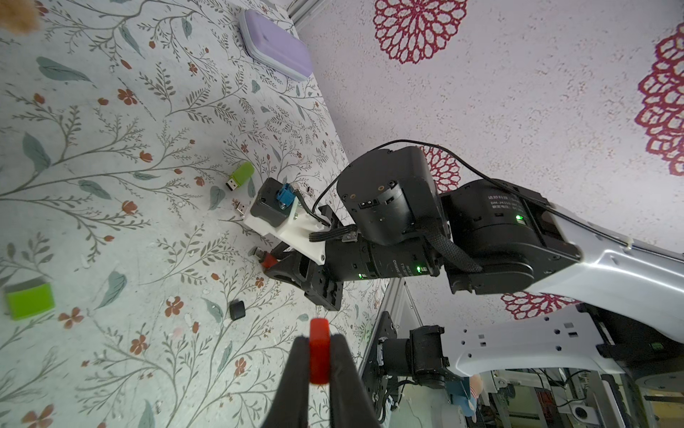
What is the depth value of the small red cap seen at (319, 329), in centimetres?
The distance from the camera to the small red cap seen at (319, 329) is 9.0 cm.
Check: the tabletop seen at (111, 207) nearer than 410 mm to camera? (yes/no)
yes
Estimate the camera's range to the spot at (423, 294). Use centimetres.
The spot at (423, 294) appears at a camera distance of 78.2 cm.
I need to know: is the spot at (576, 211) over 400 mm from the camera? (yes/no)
yes
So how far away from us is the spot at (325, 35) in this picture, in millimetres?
In camera coordinates, the spot at (325, 35) has a depth of 666 mm.
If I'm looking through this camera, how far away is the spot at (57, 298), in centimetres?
The spot at (57, 298) lies at roughly 16.2 cm from the camera.
